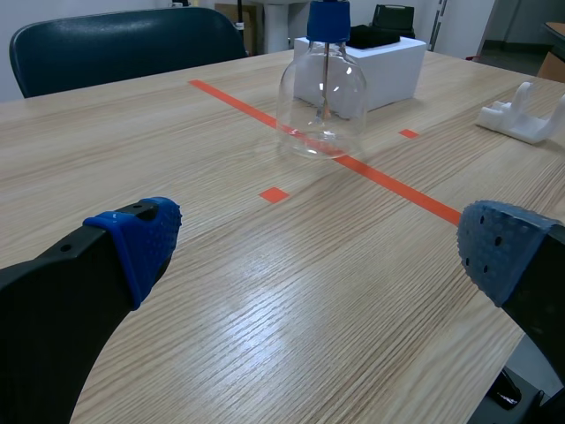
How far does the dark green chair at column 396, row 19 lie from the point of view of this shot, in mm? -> 2293
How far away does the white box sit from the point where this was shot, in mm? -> 469
